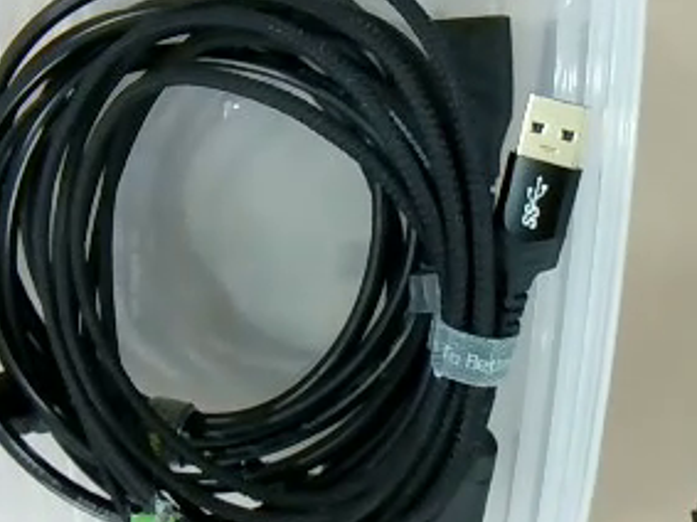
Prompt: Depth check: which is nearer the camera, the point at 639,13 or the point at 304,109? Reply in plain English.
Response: I'd say the point at 639,13.

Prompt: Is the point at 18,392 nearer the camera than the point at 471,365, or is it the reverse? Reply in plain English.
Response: That would be the point at 471,365.

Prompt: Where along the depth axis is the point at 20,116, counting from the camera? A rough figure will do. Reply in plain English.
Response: Roughly 10 inches.

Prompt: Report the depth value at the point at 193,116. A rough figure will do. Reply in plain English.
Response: The point at 193,116 sits about 11 inches away.

